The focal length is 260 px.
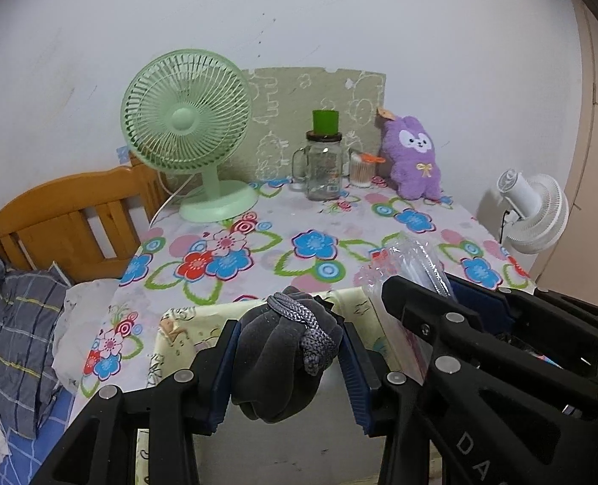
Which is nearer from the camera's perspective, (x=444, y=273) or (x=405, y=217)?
(x=444, y=273)

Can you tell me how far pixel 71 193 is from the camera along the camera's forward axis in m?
0.520

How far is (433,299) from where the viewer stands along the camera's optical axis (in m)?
0.090

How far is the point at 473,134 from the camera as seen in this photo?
2.075 ft

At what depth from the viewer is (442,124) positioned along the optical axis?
2.011ft

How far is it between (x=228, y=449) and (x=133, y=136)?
1.464 ft

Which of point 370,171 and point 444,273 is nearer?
point 444,273

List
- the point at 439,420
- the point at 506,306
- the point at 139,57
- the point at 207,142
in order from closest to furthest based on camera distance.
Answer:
the point at 439,420 → the point at 506,306 → the point at 207,142 → the point at 139,57

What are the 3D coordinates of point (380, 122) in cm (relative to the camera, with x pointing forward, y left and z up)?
(60.1, -21.1, 31.1)

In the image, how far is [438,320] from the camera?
0.265 ft

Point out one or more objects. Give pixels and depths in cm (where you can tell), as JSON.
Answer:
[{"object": "pale yellow cartoon-print fabric box", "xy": [199, 323], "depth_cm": 19.0}, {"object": "green desk fan", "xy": [187, 132], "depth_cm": 34.7}, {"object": "glass jar mug", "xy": [323, 166]}, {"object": "purple plush rabbit", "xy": [414, 162], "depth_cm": 53.9}]

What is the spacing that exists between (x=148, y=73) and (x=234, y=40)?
265 millimetres

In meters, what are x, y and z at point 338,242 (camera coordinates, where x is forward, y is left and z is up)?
(0.427, -0.064, 0.000)

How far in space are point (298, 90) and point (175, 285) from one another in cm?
49.3

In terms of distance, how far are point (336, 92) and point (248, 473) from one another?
27.22 inches

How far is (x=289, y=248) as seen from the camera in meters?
0.414

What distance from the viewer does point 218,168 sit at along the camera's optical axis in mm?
618

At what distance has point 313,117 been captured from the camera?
1.542 feet
